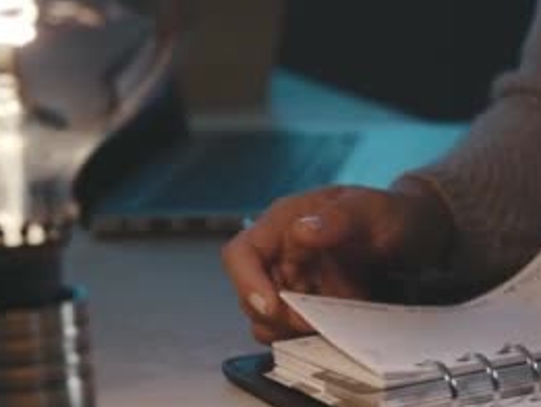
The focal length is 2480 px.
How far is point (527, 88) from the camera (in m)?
1.435
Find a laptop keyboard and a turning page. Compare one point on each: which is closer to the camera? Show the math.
Laptop keyboard: pixel (249, 169), depth ≈ 167.8 cm
Turning page: pixel (477, 316), depth ≈ 109.4 cm
Comparison: 109.4 < 167.8
Closer: turning page
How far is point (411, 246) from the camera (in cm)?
123.4
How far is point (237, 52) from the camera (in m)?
2.081
